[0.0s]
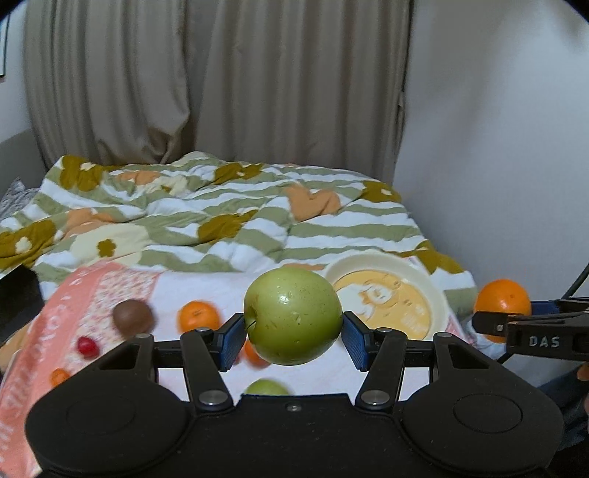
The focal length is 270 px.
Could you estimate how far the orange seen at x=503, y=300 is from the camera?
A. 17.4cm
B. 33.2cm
A

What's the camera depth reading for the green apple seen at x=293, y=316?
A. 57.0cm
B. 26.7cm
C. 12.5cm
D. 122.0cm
C

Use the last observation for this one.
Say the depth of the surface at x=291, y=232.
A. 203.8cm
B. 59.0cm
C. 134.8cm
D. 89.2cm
D

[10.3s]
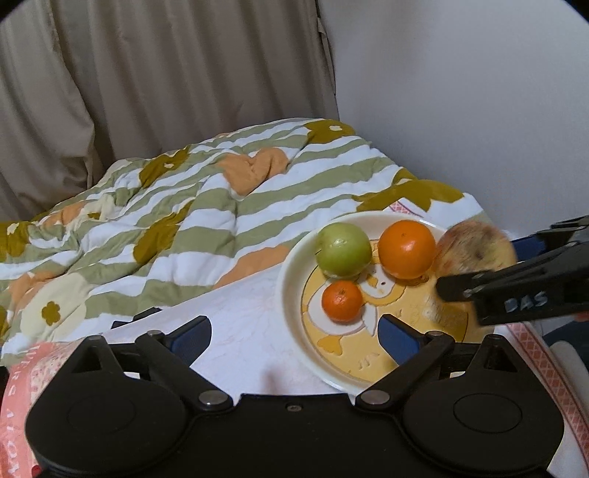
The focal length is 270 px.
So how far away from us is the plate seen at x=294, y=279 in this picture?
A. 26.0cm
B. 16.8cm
A

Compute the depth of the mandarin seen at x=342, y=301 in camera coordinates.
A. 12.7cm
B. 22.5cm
B

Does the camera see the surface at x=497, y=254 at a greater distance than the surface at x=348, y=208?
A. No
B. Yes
A

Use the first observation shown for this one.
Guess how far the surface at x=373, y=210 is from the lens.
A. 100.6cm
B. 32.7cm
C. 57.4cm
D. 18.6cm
A

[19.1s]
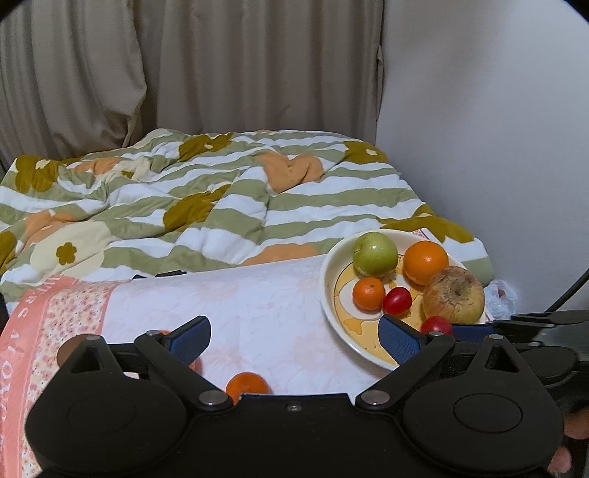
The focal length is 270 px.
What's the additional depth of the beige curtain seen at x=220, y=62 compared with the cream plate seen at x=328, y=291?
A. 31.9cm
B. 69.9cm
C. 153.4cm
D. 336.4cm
B

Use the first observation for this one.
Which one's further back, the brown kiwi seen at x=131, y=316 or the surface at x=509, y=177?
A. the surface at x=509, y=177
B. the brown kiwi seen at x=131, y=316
A

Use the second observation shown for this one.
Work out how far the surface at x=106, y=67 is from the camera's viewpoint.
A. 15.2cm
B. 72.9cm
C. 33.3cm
B

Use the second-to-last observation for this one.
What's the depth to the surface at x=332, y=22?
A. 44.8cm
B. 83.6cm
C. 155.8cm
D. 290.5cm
B

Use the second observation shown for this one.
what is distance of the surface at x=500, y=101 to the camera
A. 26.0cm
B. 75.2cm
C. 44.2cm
C

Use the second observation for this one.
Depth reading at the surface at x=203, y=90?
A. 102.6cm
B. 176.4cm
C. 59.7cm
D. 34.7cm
A

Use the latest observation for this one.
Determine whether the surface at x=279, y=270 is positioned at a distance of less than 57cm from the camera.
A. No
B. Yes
B

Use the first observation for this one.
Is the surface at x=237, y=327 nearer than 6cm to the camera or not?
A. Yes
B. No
B

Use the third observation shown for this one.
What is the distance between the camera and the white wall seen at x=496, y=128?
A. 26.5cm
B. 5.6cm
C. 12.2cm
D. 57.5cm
D

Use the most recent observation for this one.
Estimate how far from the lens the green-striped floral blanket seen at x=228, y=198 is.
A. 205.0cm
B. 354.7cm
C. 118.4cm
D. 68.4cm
D

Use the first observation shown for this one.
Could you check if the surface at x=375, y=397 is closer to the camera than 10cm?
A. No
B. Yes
B

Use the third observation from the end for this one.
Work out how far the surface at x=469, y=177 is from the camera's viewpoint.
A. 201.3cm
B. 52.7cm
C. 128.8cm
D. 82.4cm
D

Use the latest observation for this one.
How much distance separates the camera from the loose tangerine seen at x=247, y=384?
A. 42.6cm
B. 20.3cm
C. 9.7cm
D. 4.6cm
B

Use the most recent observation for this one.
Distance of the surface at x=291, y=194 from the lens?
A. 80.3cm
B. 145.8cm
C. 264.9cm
A

